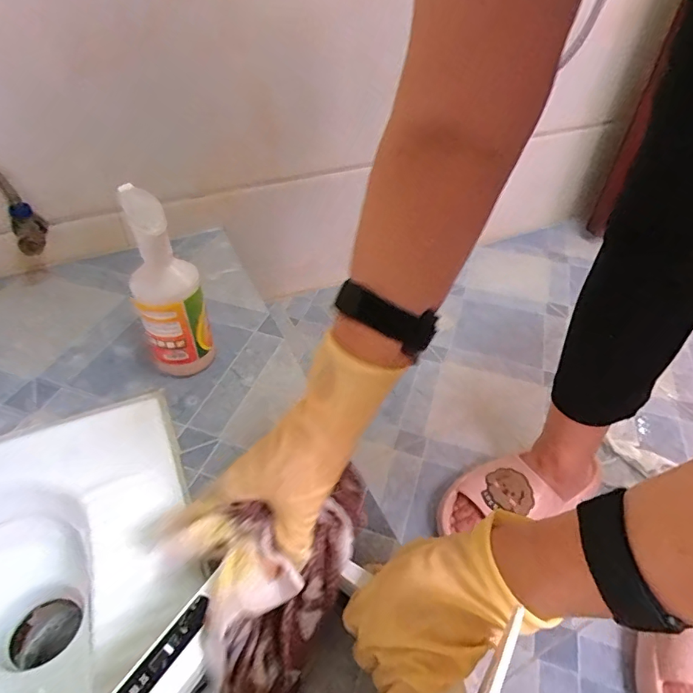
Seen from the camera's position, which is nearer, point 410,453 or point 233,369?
point 233,369

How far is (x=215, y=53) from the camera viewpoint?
0.752 m

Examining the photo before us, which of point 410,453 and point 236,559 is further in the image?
point 410,453

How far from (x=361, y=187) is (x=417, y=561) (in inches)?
31.09

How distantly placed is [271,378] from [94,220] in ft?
1.371

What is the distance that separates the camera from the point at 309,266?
943 mm

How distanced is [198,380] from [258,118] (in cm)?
54.8

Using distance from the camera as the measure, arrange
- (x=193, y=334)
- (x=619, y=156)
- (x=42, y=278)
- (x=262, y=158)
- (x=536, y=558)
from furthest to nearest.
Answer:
(x=619, y=156)
(x=262, y=158)
(x=42, y=278)
(x=193, y=334)
(x=536, y=558)

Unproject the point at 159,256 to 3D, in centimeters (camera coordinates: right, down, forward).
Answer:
(-19.5, -9.3, 49.2)

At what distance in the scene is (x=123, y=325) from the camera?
66.1 cm

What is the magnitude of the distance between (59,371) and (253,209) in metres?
0.409

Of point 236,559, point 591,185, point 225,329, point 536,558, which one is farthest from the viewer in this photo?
point 591,185

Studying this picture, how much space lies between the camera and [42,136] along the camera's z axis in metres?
0.921

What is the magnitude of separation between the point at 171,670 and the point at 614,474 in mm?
640

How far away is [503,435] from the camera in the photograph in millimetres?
766

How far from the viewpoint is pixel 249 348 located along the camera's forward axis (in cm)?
62.9

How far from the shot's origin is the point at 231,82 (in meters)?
0.799

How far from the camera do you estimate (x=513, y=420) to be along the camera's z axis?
78.9 cm

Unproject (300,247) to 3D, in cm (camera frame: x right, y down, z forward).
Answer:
(-9.0, -19.1, 91.3)

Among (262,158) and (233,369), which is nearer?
(233,369)

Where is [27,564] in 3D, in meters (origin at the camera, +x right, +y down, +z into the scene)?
(-0.379, 0.258, 0.558)

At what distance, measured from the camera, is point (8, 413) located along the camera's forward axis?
54.4 cm

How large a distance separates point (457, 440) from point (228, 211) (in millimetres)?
542
